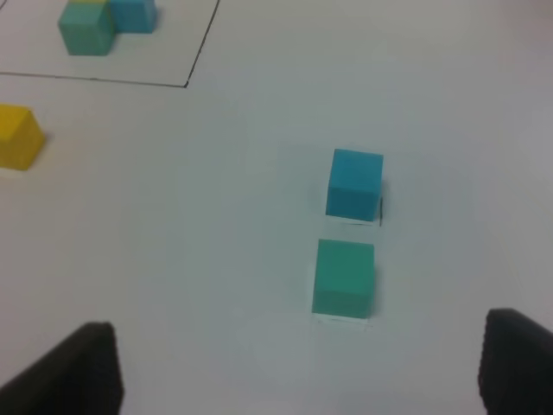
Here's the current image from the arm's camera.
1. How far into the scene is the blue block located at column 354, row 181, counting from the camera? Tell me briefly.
About 16.3 inches from the camera.
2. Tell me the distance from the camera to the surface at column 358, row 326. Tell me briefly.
Close to 14.9 inches.
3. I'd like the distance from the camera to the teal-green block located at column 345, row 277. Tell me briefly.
Approximately 14.2 inches.
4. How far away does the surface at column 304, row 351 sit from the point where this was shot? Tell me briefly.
About 14.4 inches.
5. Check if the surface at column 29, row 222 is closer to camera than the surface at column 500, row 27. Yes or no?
Yes.
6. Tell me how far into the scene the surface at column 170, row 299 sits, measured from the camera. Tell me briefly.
Somewhere near 15.4 inches.
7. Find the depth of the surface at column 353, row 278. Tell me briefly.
14.2 inches, roughly.
